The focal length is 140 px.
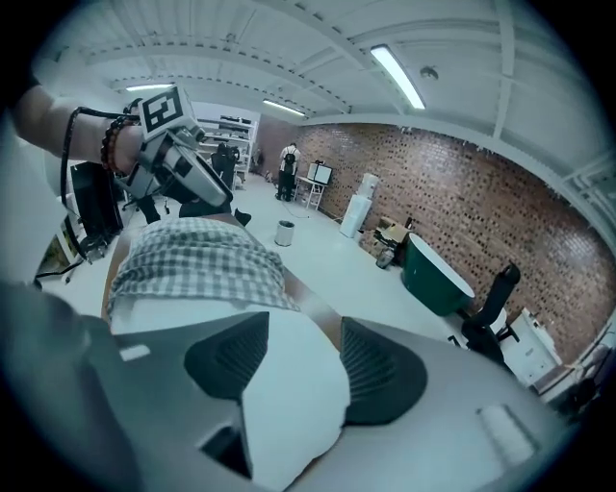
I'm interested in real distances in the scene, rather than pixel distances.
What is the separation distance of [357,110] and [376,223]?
3.086m

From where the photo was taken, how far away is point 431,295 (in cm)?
164.3

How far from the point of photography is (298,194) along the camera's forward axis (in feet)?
14.852

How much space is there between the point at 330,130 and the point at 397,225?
11.415ft

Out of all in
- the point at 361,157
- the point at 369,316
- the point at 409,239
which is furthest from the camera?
the point at 361,157

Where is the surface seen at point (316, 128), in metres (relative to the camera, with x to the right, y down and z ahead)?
(0.445, -3.748, 4.170)

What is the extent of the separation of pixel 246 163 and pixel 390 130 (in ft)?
13.112

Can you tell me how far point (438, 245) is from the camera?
2.045m

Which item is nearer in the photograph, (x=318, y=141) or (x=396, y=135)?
(x=396, y=135)

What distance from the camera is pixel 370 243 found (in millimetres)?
2700

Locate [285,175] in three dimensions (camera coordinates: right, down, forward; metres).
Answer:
(-0.527, -1.964, 4.179)

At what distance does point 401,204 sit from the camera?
8.306ft

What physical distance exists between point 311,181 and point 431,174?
9.224 feet

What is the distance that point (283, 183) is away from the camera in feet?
14.026

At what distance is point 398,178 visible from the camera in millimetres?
2510

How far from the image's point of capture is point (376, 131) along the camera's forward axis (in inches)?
106.80

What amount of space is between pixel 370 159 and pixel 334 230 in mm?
1855

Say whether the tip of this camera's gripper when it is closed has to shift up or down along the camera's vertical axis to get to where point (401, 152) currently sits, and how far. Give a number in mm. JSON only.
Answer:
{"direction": "up", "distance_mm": 1849}

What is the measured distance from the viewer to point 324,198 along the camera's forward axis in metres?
4.162

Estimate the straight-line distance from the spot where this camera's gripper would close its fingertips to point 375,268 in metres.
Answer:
2.552

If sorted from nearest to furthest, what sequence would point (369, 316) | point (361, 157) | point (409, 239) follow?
point (369, 316) → point (409, 239) → point (361, 157)

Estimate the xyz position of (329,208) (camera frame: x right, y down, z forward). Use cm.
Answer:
(75.9, -92.2, 405.9)

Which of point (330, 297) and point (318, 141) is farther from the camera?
point (318, 141)

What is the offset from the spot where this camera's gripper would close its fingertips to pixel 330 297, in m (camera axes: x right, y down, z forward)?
(0.308, 0.568, 1.404)

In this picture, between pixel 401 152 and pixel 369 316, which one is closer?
pixel 369 316

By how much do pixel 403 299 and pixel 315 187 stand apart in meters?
3.419
